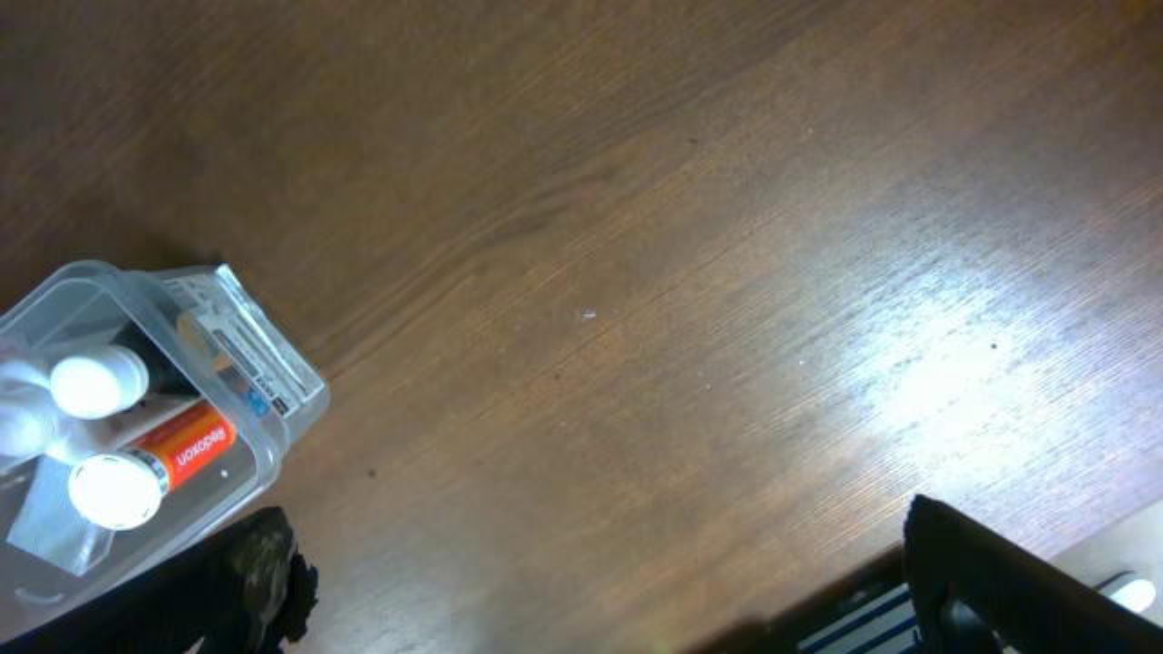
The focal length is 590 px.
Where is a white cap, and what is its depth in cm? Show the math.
Location: (99, 382)
Edge pixels: (87, 349), (111, 413)
Apparent span = √((111 − 87)² + (413 − 349)²) = 68 px
Physical span ≈ 3.0 cm
Distance from the camera = focal length × physical span / apparent span = 590 × 3.0 / 68 = 26.0 cm
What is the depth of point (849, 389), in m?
0.368
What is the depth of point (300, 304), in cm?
36.1
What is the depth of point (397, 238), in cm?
35.1
